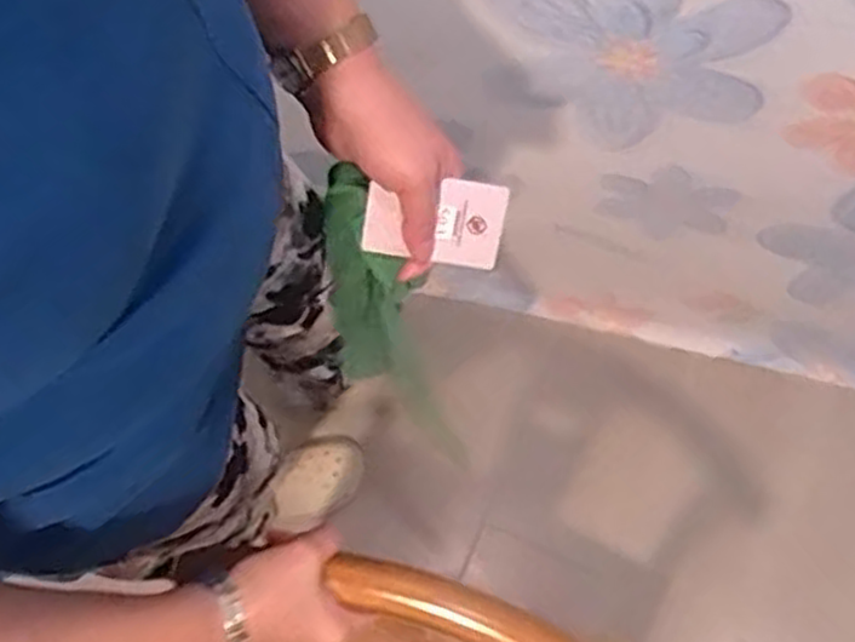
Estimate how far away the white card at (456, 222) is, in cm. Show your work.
Endpoints: (365, 207), (503, 229)
True size ≈ 8.2 cm
Size in pixels = sqrt((503 - 365)^2 + (229 - 207)^2) = 140 px
Focal length ≈ 890 px
Distance from the camera = focal length * true size / size in pixels = 890 * 8.2 / 140 = 52.1 cm
